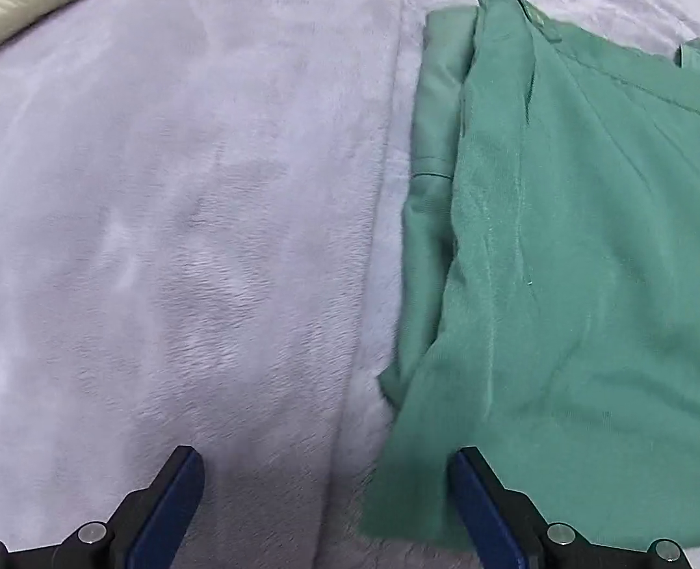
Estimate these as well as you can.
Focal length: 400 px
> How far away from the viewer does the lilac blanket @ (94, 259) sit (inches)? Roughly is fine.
About 5 inches
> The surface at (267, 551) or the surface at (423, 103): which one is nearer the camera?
The surface at (267, 551)
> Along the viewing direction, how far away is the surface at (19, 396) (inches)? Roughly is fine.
About 4 inches
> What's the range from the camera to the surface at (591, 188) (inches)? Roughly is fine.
About 6 inches
